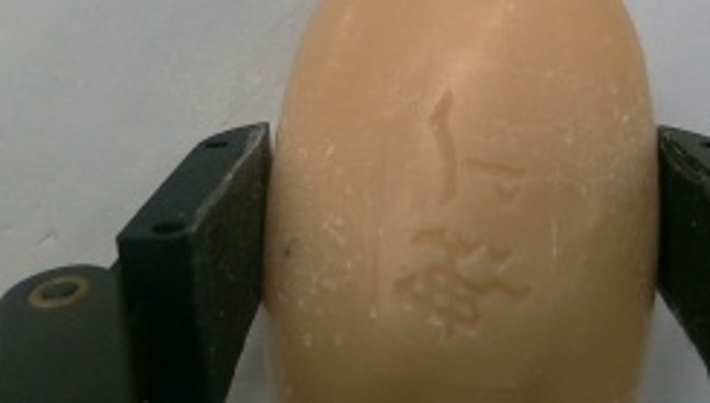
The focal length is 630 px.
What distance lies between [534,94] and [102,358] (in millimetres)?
59

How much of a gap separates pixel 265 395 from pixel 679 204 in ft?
0.239

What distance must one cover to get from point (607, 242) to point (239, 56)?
73 millimetres

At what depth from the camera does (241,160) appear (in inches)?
3.51

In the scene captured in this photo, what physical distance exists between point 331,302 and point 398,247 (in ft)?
0.039

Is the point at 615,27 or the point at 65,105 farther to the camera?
the point at 65,105

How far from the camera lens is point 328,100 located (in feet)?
0.292

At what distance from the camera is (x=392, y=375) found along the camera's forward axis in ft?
0.265

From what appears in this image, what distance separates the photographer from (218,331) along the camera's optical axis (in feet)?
0.267

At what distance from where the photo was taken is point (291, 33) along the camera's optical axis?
0.117 metres

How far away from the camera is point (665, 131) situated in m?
0.103

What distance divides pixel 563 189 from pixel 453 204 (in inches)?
0.59

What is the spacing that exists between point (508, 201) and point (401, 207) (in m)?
0.014

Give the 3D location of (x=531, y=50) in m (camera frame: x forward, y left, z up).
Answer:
(0.082, -0.024, 0.020)

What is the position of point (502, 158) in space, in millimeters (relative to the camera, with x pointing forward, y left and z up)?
(80, -19, 6)

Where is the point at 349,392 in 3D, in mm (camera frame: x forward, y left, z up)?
(83, 1, -25)

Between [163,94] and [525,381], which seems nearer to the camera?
[525,381]

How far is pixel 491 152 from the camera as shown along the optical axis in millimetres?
80

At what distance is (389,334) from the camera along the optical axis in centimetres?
8.1

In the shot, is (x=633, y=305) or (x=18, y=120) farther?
(x=18, y=120)

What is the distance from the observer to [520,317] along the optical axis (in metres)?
0.079
